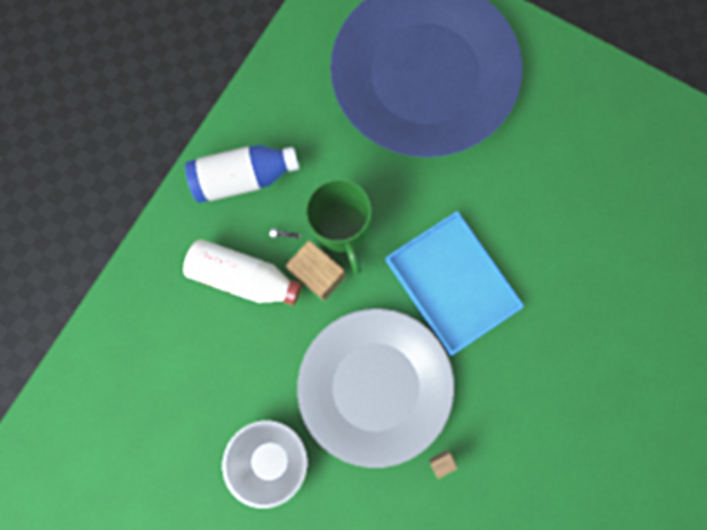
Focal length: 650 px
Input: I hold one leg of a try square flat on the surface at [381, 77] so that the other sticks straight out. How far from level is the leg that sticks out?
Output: 90 deg
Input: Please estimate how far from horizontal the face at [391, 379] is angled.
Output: 0 deg
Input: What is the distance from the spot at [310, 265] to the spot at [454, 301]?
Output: 0.197 m
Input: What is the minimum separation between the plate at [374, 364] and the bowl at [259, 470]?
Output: 0.019 m
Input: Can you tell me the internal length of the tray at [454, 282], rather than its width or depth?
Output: 0.149 m
